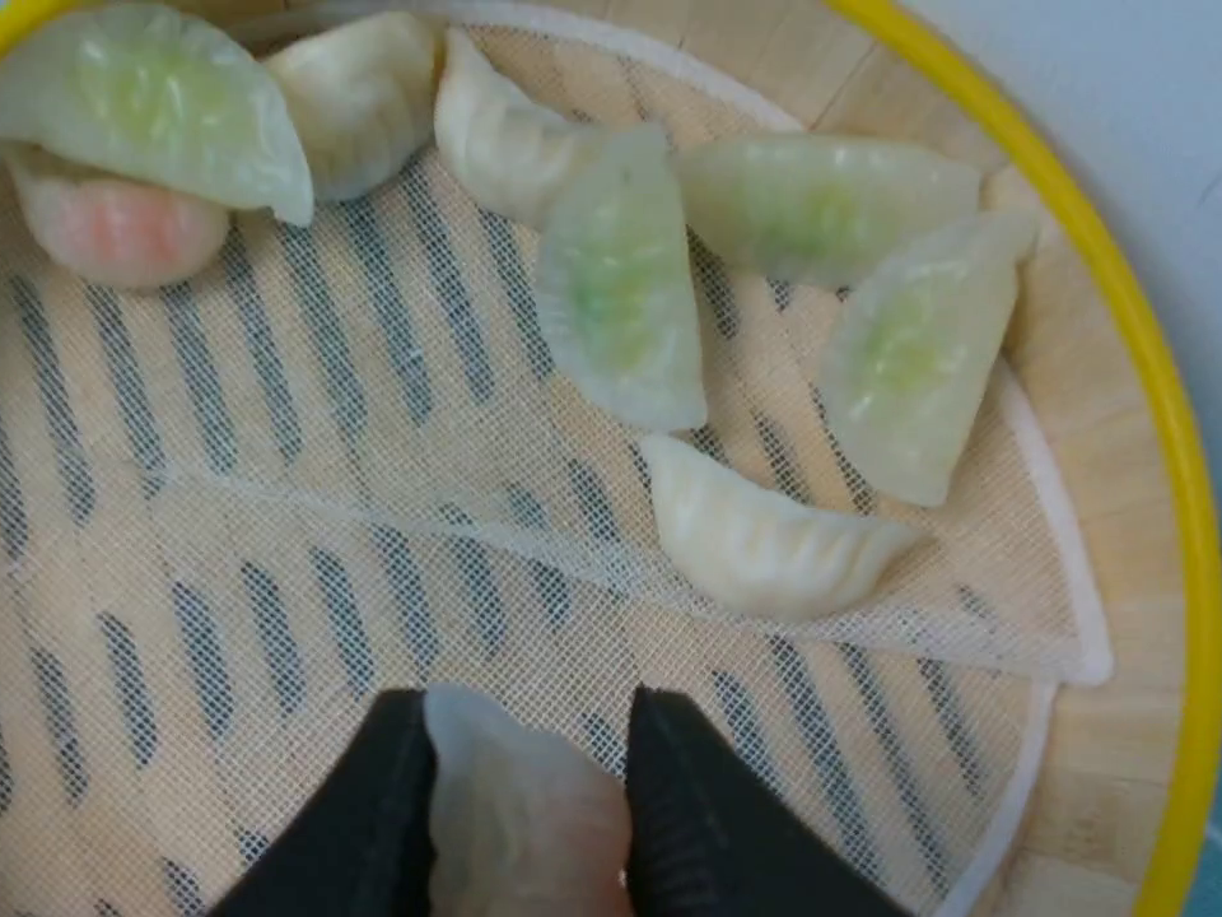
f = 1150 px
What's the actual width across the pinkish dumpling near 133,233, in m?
0.022 meters
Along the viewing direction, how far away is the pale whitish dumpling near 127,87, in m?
0.212 meters
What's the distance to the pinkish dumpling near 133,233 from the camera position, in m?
0.224 meters
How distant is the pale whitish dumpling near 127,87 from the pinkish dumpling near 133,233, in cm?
2.7 centimeters
